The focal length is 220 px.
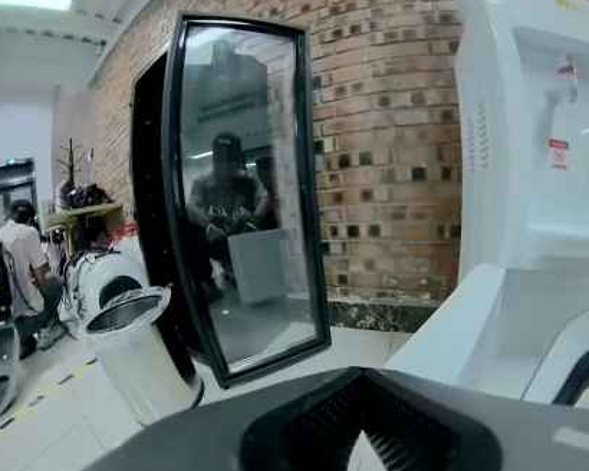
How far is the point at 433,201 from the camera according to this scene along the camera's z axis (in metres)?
0.569

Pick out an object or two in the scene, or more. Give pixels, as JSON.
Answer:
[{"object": "dispenser", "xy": [546, 141]}, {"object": "open door", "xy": [496, 313]}]

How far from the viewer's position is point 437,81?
495 millimetres

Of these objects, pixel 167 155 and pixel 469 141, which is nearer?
pixel 469 141

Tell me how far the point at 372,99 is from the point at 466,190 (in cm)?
42.7

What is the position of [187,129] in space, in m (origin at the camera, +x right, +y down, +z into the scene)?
(-0.264, -0.251, 0.504)

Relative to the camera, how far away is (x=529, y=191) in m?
0.168

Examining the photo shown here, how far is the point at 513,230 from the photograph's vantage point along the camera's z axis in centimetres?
18.2

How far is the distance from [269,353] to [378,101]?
866mm

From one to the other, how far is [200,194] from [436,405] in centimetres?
57.8

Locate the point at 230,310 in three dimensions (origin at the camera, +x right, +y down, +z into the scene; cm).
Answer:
(-18.1, 20.1, 58.5)

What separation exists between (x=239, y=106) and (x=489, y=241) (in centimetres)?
63.7

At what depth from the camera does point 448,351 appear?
11.4cm

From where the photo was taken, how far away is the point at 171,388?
0.497 m

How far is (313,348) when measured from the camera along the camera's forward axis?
0.657 metres

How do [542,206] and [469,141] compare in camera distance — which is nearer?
[542,206]

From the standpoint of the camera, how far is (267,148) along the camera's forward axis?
0.586m

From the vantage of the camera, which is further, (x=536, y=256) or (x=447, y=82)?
(x=447, y=82)
